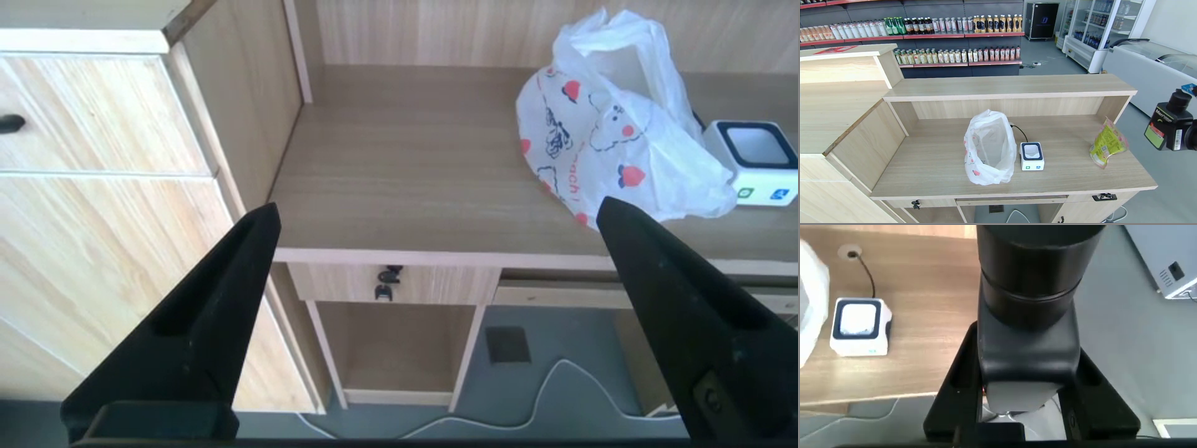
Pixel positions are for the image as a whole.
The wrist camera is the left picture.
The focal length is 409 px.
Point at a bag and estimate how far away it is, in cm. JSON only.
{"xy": [617, 119], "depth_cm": 42.5}
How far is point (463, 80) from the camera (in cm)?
71.7
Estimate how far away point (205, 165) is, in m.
0.397
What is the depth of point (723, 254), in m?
0.515
